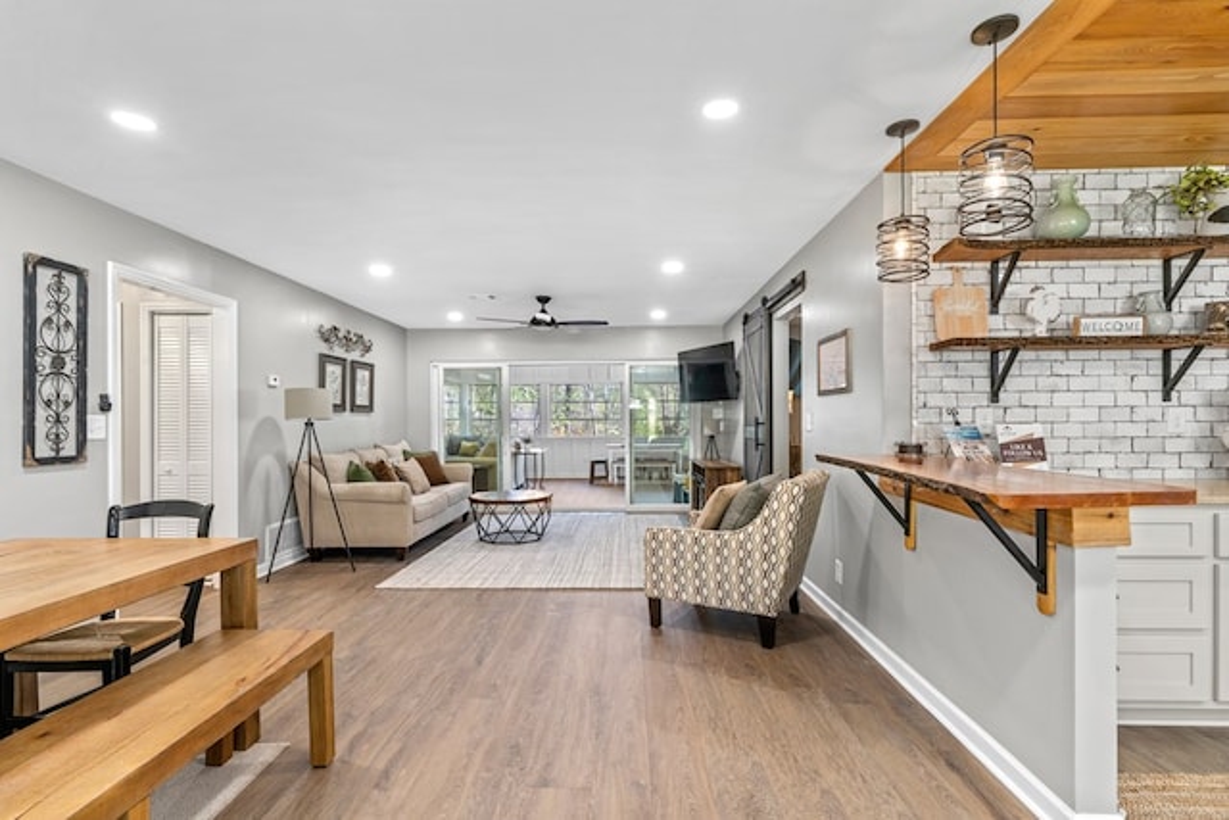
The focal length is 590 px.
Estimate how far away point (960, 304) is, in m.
2.674
